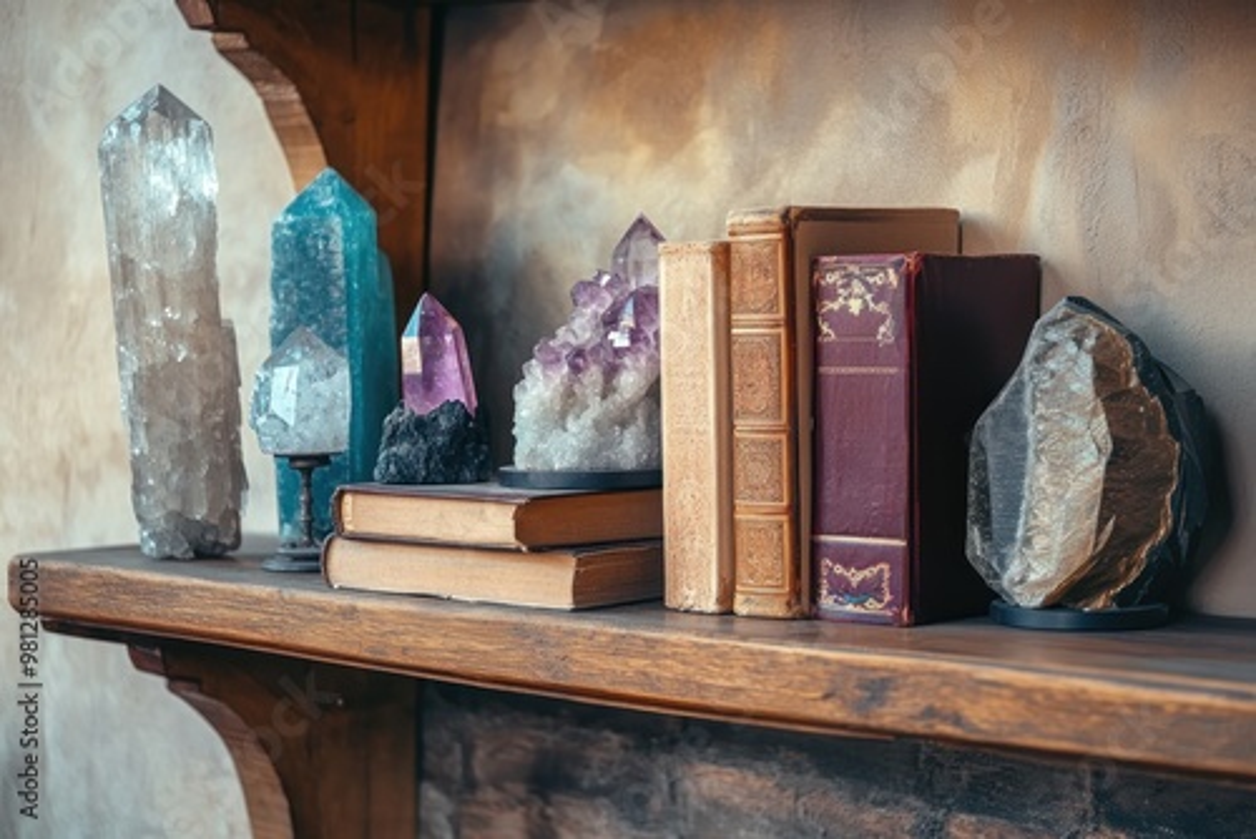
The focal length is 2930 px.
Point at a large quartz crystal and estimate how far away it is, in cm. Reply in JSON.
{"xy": [174, 327], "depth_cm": 172.5}
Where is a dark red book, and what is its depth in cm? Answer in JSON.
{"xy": [905, 423], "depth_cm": 145.7}
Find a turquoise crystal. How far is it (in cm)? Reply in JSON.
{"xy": [340, 317], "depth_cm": 171.8}
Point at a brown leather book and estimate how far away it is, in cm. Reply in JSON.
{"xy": [787, 378], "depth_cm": 147.5}
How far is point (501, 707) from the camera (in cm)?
182.8
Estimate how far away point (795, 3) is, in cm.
167.1
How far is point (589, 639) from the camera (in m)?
1.477
